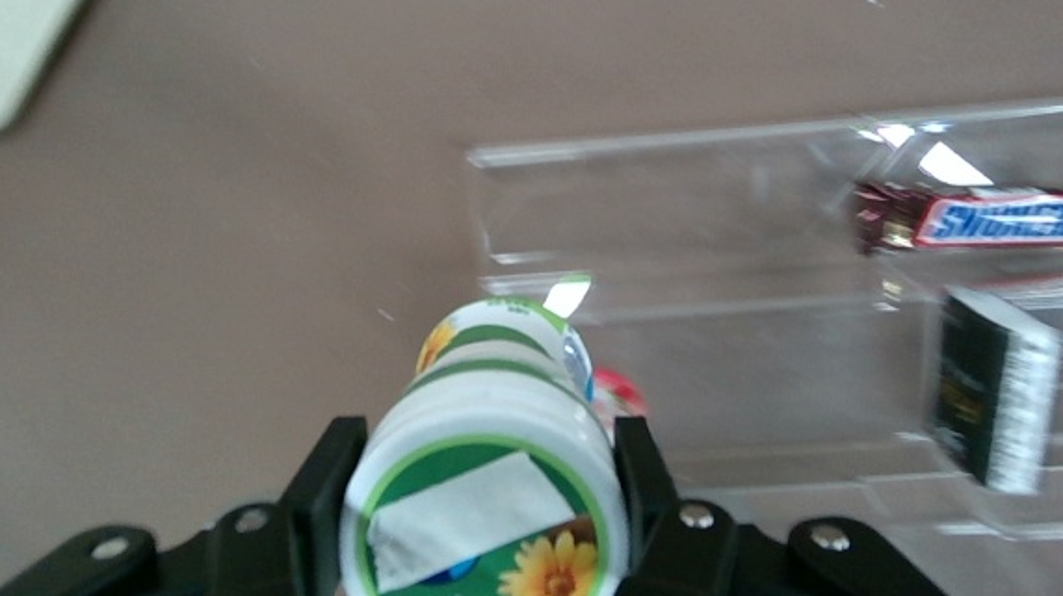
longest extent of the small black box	0.08 m
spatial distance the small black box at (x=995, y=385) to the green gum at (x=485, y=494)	0.27 m
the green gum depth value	0.13 m
